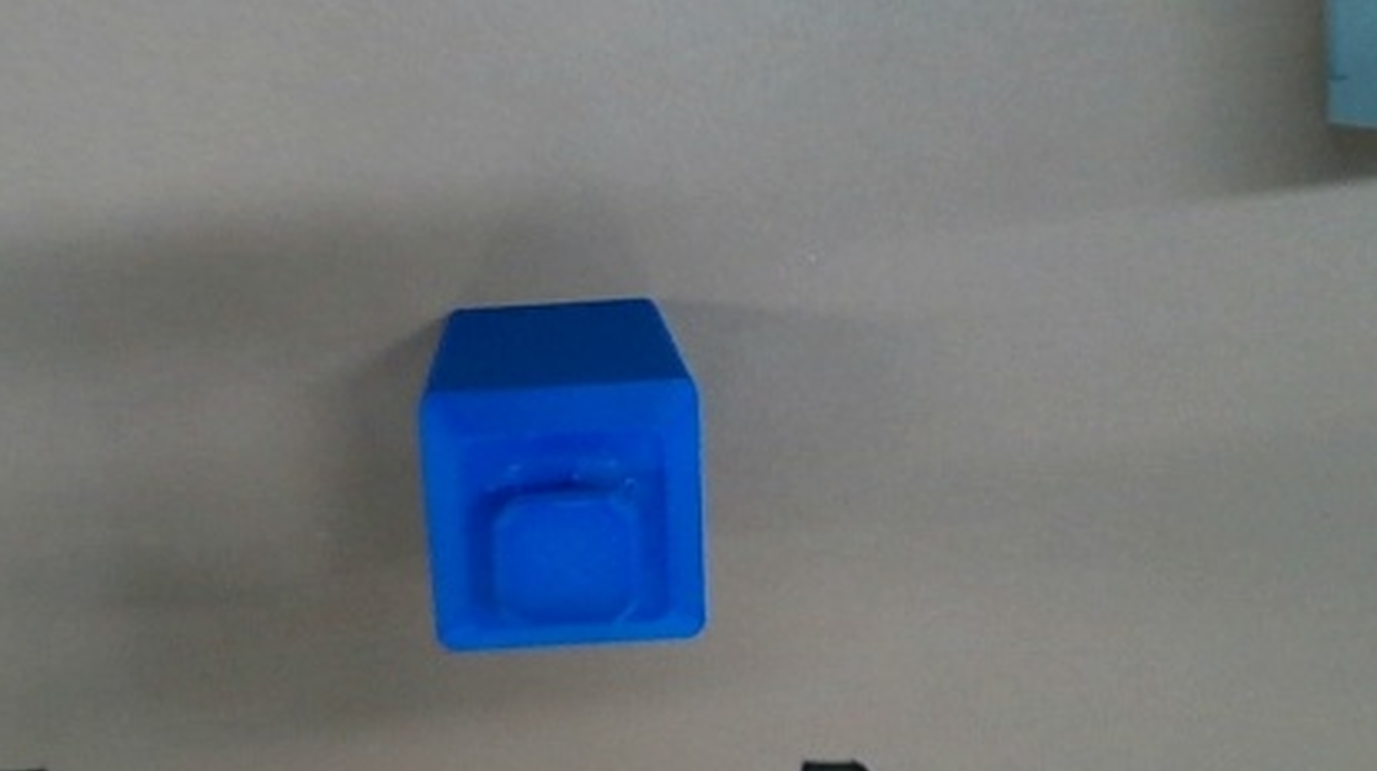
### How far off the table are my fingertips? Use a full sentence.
To bring its tips level with the table, the hand must descend 12.4 cm.

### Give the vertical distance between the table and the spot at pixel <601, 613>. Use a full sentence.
Relative to the table, the height of the spot at pixel <601, 613> is 6.8 cm.

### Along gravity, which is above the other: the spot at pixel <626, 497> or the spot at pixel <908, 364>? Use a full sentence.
Of the spot at pixel <626, 497> and the spot at pixel <908, 364>, the spot at pixel <626, 497> is higher.

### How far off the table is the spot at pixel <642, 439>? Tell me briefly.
The spot at pixel <642, 439> is 6.6 cm above the table.

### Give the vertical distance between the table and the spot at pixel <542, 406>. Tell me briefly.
The spot at pixel <542, 406> is 6.5 cm above the table.

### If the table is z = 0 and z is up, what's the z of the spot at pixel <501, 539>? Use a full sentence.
Relative to the table, the height of the spot at pixel <501, 539> is 6.8 cm.

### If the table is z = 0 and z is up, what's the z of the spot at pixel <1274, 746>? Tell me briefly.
The spot at pixel <1274, 746> is 0.0 cm above the table.

